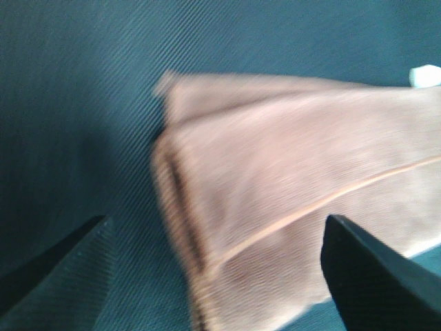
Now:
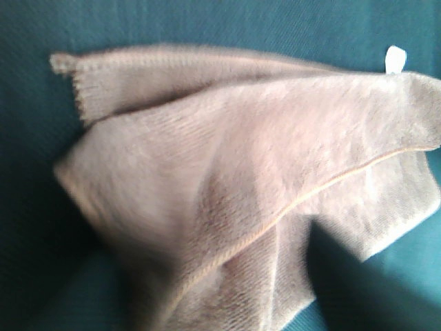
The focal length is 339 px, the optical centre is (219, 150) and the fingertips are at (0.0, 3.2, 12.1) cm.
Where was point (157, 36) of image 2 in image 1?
[239, 68]
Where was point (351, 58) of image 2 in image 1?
[383, 76]
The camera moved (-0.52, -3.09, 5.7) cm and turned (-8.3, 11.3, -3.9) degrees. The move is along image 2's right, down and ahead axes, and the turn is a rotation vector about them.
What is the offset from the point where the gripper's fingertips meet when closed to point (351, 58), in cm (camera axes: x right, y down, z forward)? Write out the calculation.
Same point in image 1: (383, 76)
Lens distortion: small
Corrected for the turn = (383, 76) rotated by (8.3, -11.3, 3.9) degrees = (317, 39)
Parallax in x = 317 - 351 = -34 px
Pixels from centre = 317 - 219 = 98 px
Depth = (focal length * move right - pixels from centre * move ahead) / parallax = (339 * (-0.52) - 98 * 5.7) / (-34) = (-176.28 - 558.6) / (-34) = -734.88 / (-34) = 21.6 cm
Right of the camera = (x - centre x) * depth / focal length = (351 - 219) * 21.6 / 339 = 8.4 cm
Down from the camera = (y - centre y) * depth / focal length = (58 - 150) * 21.6 / 339 = -5.9 cm
From the fingertips = (right, down, depth) - fingertips = (8.4, -5.9, 21.6) - (0.0, 3.2, 12.1) = (8.4, -9.1, 9.5) cm
Would the fingertips close on that exact spot? no
